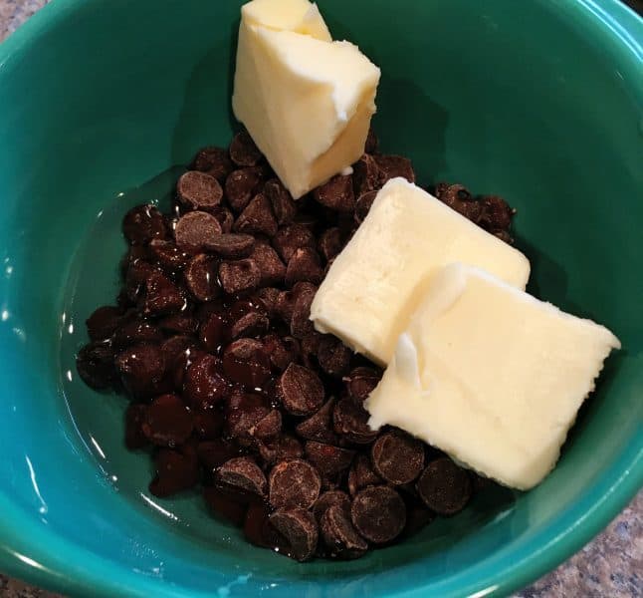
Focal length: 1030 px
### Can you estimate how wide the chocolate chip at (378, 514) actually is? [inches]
0.4 in

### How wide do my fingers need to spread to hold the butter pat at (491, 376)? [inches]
1.4 in

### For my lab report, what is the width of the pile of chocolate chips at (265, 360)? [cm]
8.1 cm

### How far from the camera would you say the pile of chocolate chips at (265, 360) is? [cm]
19.7 cm

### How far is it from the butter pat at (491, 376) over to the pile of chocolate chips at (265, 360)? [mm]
46 mm

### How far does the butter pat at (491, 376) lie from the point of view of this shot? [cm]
17.3 cm

